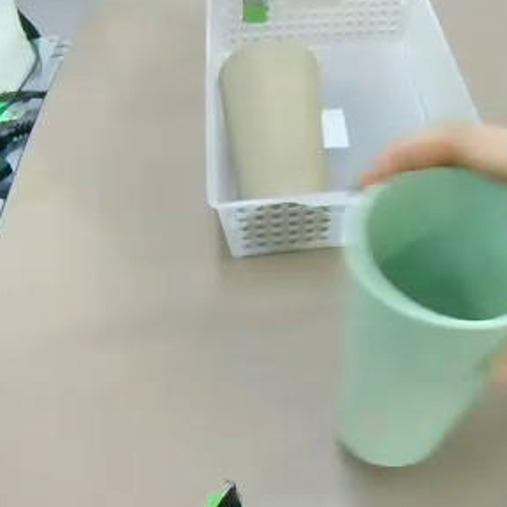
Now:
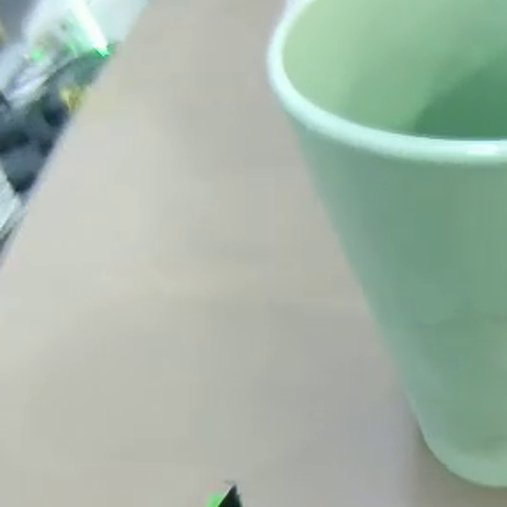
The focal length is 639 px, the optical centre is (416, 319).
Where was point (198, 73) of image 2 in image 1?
[112, 167]
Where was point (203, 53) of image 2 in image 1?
[114, 147]
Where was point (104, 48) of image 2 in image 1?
out of view
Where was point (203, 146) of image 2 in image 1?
[128, 238]
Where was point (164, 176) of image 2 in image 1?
[101, 262]
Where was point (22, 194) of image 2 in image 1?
out of view
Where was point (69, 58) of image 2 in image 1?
out of view
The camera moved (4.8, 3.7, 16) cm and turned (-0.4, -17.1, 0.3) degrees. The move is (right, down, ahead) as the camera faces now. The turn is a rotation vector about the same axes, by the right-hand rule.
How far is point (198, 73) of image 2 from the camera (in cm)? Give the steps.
Same point in image 1: (112, 167)
Lens distortion: too large to triangulate
Estimated depth ≈ 42.0 cm
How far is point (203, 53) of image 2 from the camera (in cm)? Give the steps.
Same point in image 1: (114, 147)
Lens distortion: too large to triangulate
Estimated depth ≈ 43.7 cm
